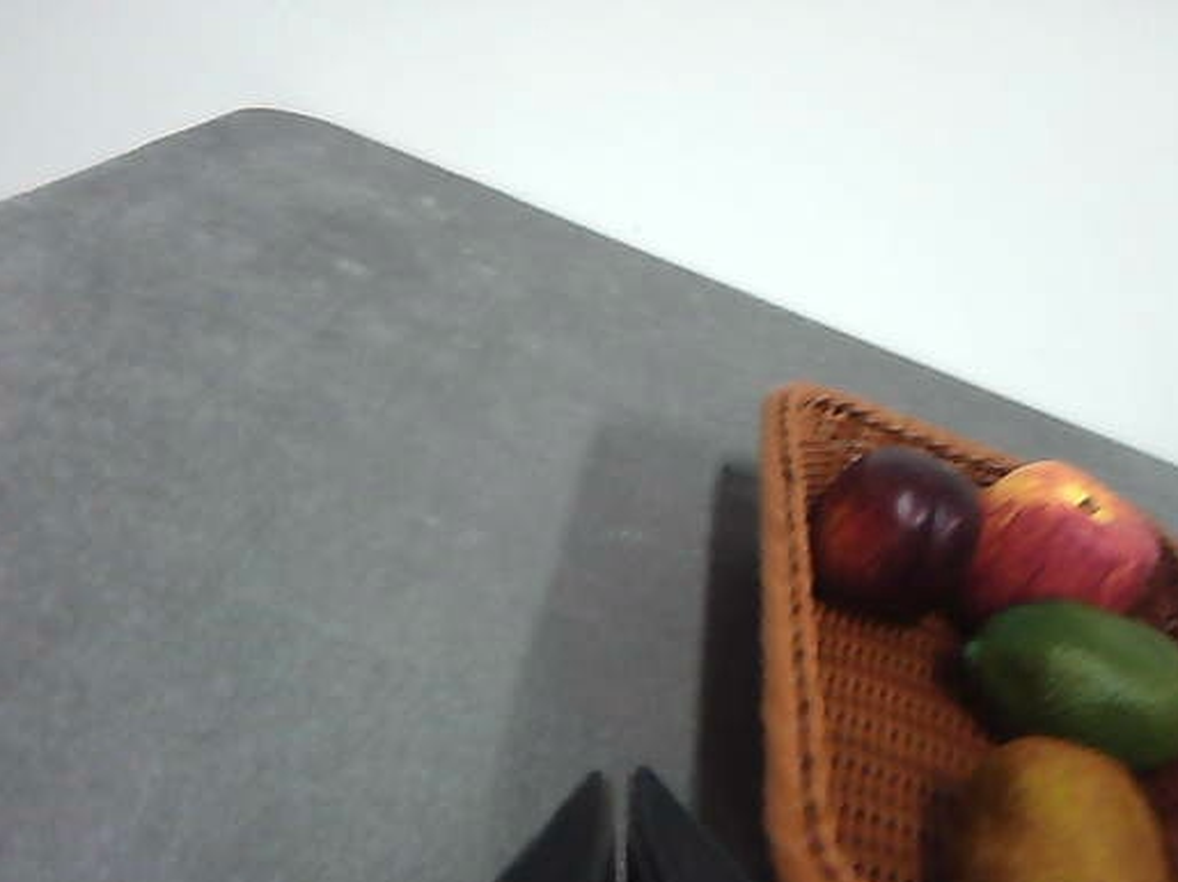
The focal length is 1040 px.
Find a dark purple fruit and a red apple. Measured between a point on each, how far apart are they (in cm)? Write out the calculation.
Dark purple fruit: pixel (892, 528), depth ≈ 37.4 cm
Red apple: pixel (1059, 537), depth ≈ 38.4 cm
Offset in the image plane ≈ 6.4 cm
Depth offset = 38.4 - 37.4 = 1.0 cm
Straight-line distance = √(offset in the image plane² + depth offset²) = √(6.4² + 1.0²) = 6.5 cm
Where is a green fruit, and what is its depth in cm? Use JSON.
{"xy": [1087, 681], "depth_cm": 34.5}
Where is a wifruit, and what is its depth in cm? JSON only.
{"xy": [1059, 857], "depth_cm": 26.3}
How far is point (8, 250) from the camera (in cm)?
41.8
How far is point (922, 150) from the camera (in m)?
0.662
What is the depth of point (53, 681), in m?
0.262
